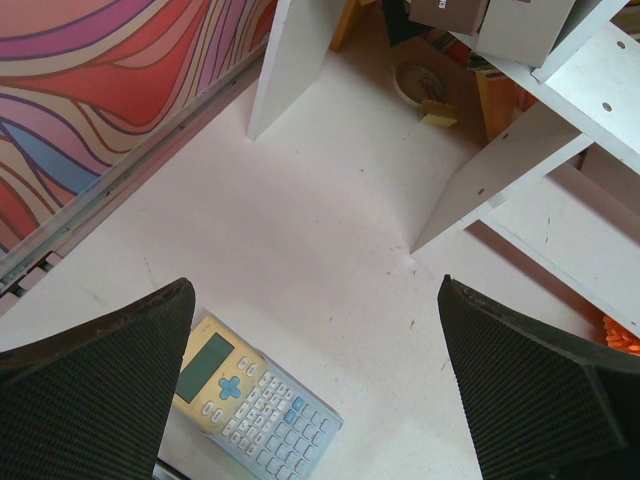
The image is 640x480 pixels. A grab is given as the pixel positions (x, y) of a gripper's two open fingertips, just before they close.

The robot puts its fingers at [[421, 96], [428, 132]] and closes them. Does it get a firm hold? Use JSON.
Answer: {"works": true}

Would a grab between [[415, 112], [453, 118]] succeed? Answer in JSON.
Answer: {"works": false, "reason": "blocked"}

